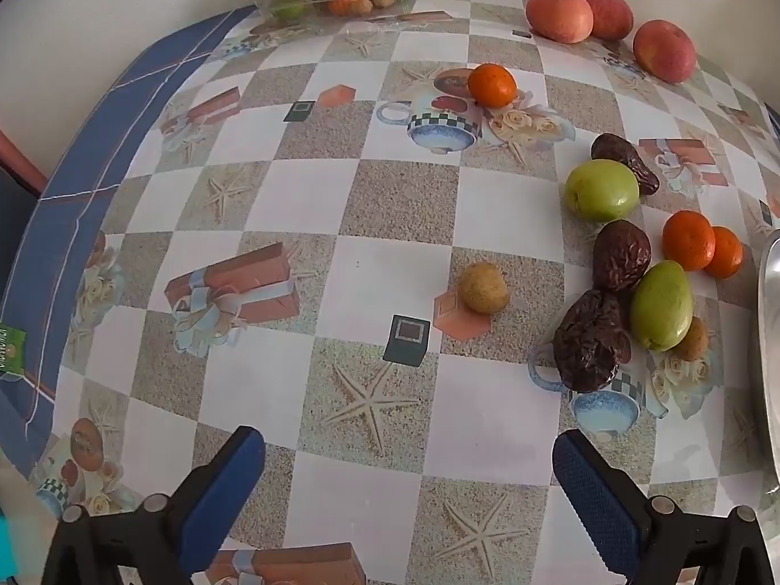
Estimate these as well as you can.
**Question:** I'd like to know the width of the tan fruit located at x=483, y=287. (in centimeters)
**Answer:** I'd put it at 2.5 cm.

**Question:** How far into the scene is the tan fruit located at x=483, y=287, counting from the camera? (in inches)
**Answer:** 6.4 in, roughly.

